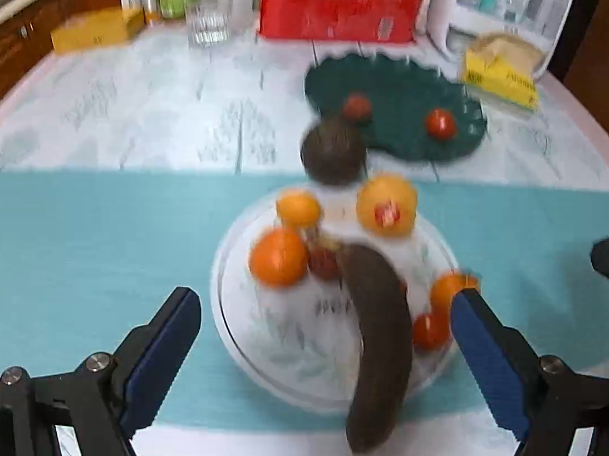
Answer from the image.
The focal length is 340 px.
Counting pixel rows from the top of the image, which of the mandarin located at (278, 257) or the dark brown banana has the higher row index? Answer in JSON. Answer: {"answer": "the dark brown banana"}
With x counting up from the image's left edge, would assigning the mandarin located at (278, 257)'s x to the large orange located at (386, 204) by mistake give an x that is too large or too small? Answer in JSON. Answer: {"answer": "too small"}
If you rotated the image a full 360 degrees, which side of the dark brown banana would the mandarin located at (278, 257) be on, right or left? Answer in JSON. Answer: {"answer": "left"}
